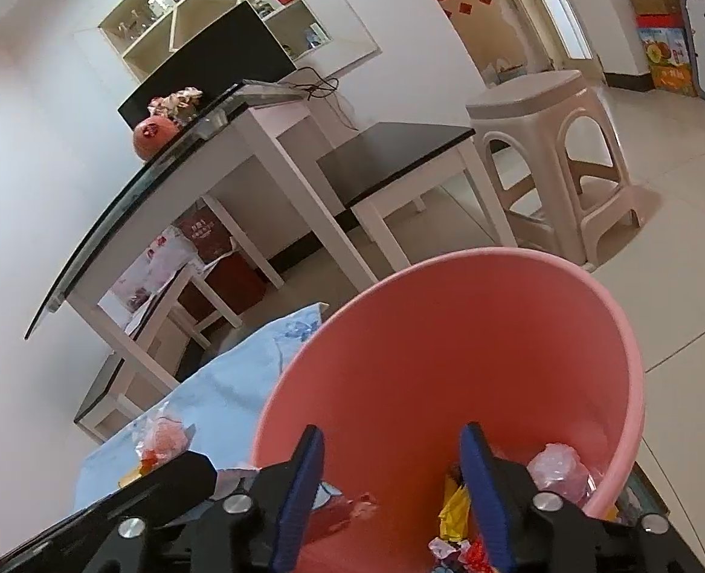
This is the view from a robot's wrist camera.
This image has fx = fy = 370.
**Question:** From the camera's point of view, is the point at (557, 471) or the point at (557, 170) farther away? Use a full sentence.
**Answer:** From the camera's viewpoint, the farther of the point at (557, 170) and the point at (557, 471) is the point at (557, 170).

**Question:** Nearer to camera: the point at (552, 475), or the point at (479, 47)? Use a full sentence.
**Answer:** Comparing the point at (552, 475) with the point at (479, 47), the nearer to the camera is the point at (552, 475).

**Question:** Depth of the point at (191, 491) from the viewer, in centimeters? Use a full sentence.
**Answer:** The depth at the point at (191, 491) is 10.9 centimetres.

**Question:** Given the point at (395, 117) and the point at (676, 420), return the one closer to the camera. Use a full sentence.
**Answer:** Between the point at (676, 420) and the point at (395, 117), the nearer to the camera turns out to be the point at (676, 420).

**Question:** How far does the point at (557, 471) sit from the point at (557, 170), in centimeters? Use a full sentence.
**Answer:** Measured in 3D, the distance from the point at (557, 170) to the point at (557, 471) is 70.6 centimetres.

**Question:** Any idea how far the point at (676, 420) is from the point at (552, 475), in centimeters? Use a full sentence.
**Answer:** The point at (676, 420) and the point at (552, 475) sit about 46.1 centimetres from each other.

